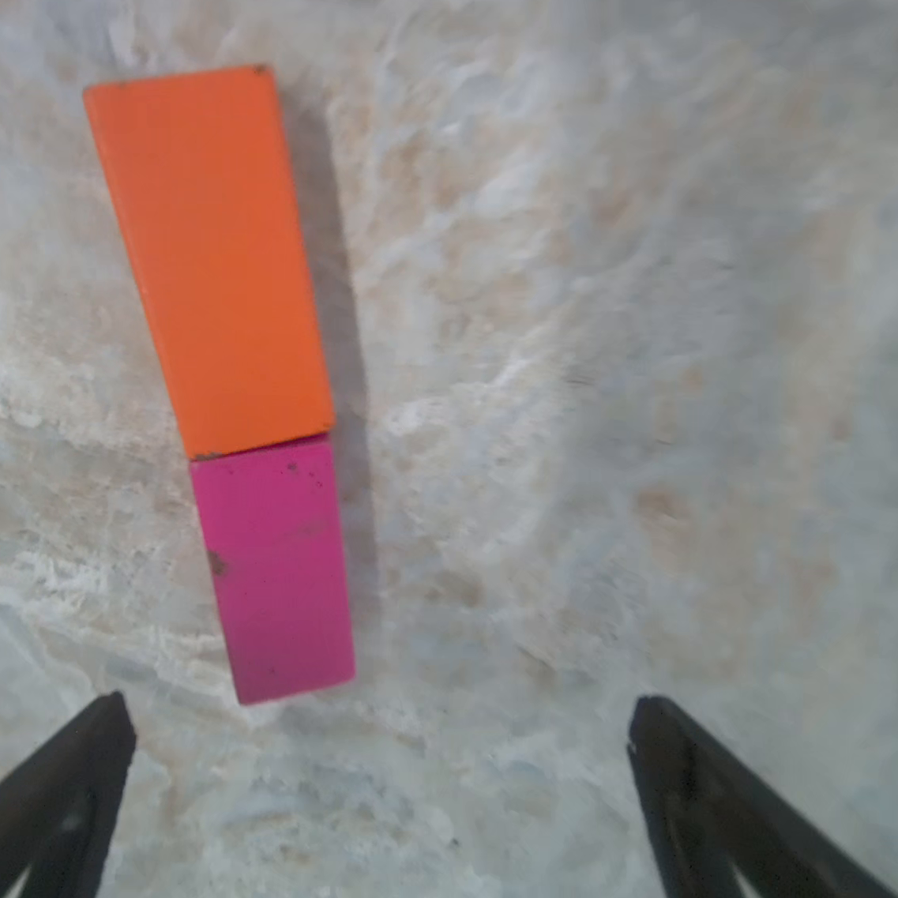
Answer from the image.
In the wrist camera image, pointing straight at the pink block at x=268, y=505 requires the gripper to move up.
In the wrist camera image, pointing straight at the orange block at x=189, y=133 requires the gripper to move up.
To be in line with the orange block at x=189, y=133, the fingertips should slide 3.5 centimeters to the left.
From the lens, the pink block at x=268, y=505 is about 11.4 centimeters away.
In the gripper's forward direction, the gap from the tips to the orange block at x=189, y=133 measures 3.7 centimeters.
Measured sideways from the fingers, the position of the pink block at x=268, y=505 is 2.7 centimeters to the left.
